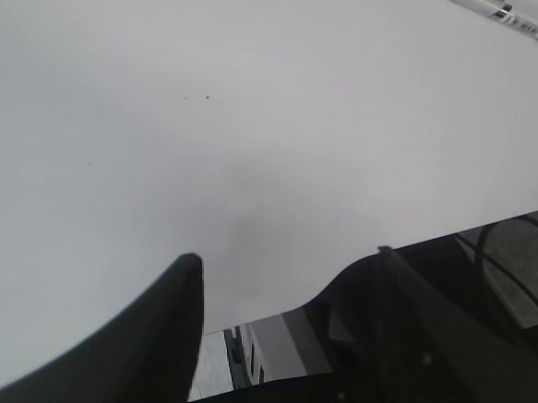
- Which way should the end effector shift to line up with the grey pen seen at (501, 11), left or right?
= right
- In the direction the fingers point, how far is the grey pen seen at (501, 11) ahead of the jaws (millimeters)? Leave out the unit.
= 215
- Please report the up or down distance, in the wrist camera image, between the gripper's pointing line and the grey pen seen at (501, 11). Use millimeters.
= 60 up
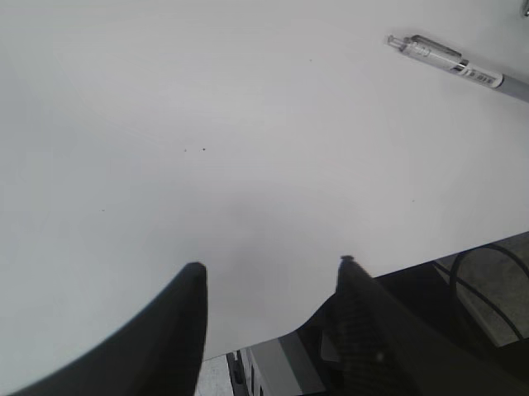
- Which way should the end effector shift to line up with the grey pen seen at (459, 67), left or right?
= right
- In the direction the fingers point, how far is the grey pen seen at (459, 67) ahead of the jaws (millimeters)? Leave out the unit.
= 214
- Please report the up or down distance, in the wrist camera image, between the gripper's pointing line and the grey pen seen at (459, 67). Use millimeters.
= 45 up
